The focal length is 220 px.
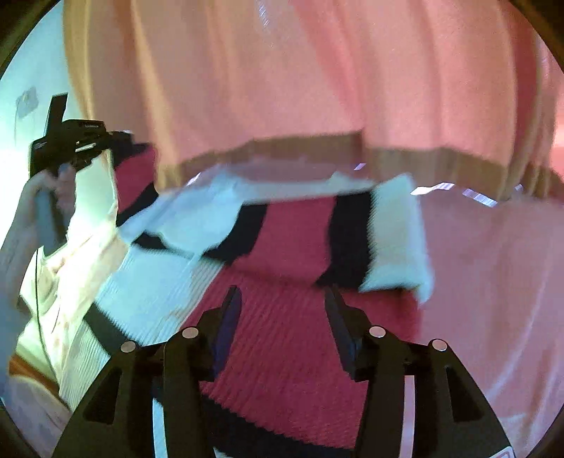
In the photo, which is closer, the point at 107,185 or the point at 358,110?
the point at 358,110

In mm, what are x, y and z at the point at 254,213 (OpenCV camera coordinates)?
(-46, -32, 324)

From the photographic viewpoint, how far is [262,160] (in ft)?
1.512

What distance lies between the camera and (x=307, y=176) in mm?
392

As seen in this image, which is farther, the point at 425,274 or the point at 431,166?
the point at 431,166

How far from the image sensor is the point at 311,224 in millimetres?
277

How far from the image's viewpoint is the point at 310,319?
18.2cm

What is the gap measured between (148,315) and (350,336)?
0.245 m

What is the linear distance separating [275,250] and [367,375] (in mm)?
199

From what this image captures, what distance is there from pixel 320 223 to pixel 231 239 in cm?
12.1

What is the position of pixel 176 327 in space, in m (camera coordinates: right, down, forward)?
(-0.117, 0.100, 0.196)

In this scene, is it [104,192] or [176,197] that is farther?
[104,192]

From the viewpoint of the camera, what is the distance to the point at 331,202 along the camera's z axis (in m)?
0.300

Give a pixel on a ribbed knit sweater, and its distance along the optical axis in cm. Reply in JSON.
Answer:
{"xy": [282, 317], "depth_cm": 18.8}

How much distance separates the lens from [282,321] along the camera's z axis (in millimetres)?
185

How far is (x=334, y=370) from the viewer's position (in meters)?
0.141

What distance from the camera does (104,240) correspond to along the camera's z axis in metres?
0.413

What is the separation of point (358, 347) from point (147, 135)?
0.588 m
